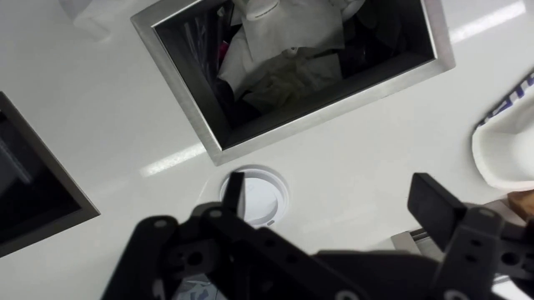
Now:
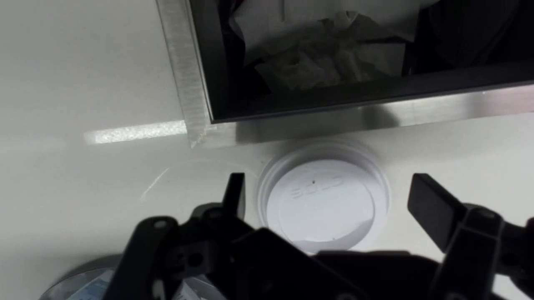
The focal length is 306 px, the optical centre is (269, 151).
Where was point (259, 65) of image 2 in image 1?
[246, 96]
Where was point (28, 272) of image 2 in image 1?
hidden
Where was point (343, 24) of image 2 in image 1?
[292, 53]
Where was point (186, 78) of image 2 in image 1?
[202, 132]
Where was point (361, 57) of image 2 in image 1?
[312, 69]
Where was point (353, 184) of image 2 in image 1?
[305, 161]
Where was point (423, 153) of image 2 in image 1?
[335, 134]
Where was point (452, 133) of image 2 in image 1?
[346, 120]
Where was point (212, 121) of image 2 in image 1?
[221, 149]
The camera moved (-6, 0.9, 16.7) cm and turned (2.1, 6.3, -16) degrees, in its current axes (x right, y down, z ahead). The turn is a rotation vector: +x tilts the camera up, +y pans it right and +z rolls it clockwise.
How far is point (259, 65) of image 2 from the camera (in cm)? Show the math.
In image 1: (246, 96)
Lens distortion: small
Without the rotation = (246, 96) rotated by (-2.1, -6.3, 16) degrees = (227, 98)
Disparity in y = 98 - 65 = 33 px
Pixels from centre = 98 - 151 = -53 px
Depth = (focal length * move down - pixels from centre * move ahead) / disparity = (306 * 0.9 - (-53) * 16.7) / 33 = (275.4 - (-885.1)) / 33 = 1160.5 / 33 = 35.2 cm
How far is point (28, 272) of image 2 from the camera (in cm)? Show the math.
In image 1: hidden, so can't triangulate
Depth: about 24.8 cm
